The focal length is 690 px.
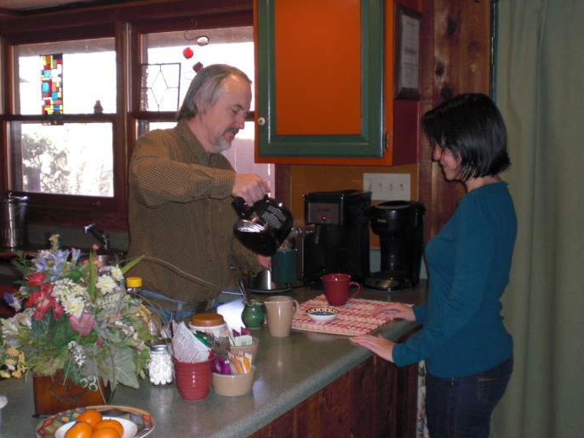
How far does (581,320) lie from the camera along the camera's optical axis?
97.9 inches

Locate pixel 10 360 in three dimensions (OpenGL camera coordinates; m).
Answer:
(-0.57, -0.28, -1.39)

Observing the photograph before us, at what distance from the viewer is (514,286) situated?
102 inches

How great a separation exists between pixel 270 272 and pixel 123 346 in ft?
4.46

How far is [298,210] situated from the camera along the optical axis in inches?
127

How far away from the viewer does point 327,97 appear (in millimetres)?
2723

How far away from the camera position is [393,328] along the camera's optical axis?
225 cm

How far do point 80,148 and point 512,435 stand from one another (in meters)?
2.81

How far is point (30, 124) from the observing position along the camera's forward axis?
14.0 ft

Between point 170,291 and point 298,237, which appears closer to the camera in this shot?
point 170,291

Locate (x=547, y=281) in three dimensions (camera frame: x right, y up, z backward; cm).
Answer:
(96, -23, -258)

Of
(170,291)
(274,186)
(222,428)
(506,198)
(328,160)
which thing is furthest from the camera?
(274,186)

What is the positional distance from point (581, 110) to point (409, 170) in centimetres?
76

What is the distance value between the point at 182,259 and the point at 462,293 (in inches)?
38.0

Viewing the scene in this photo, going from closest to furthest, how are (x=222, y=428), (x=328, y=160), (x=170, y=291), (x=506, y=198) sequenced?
(x=222, y=428)
(x=506, y=198)
(x=170, y=291)
(x=328, y=160)

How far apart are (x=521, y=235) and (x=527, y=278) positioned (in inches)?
6.4

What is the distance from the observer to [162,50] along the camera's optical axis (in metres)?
3.69

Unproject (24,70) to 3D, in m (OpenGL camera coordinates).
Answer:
(-1.66, 0.92, -4.27)

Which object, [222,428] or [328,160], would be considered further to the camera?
[328,160]

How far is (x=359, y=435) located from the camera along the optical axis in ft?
6.98

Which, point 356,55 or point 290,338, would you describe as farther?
point 356,55

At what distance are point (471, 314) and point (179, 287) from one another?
991mm

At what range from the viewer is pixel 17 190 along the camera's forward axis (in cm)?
434
